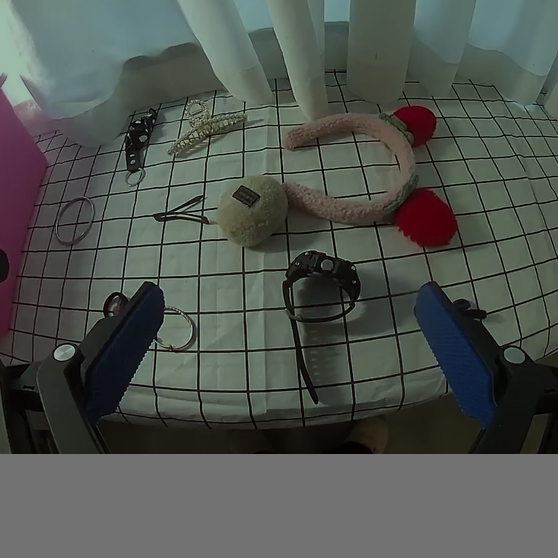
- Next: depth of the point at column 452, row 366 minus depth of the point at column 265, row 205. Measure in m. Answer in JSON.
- {"value_m": -0.227}
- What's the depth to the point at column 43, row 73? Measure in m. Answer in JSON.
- {"value_m": 0.298}
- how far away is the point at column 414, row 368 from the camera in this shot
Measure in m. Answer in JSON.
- {"value_m": 0.255}
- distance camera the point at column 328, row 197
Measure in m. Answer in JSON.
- {"value_m": 0.321}
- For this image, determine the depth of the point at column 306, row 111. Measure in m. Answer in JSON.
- {"value_m": 0.394}
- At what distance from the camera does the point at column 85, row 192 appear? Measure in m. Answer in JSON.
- {"value_m": 0.392}
